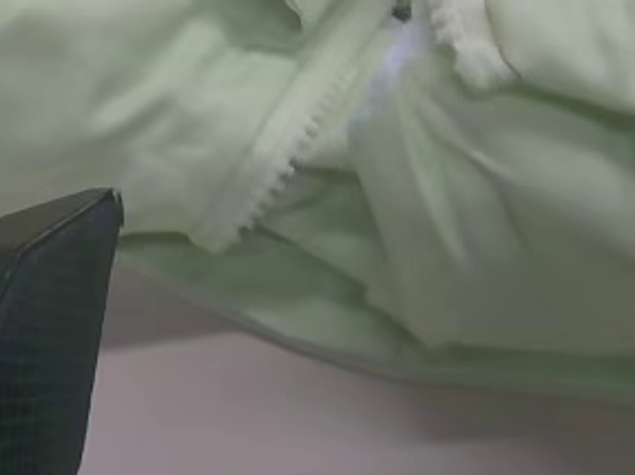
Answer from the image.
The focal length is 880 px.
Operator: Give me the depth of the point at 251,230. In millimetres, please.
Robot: Roughly 173 mm
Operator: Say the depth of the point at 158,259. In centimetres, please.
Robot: Roughly 18.0 cm
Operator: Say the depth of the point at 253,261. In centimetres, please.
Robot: Roughly 17.6 cm
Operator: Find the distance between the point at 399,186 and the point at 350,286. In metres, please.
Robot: Roughly 0.033 m
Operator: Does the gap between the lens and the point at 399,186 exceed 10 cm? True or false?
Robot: True
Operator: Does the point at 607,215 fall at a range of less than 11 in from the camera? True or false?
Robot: True
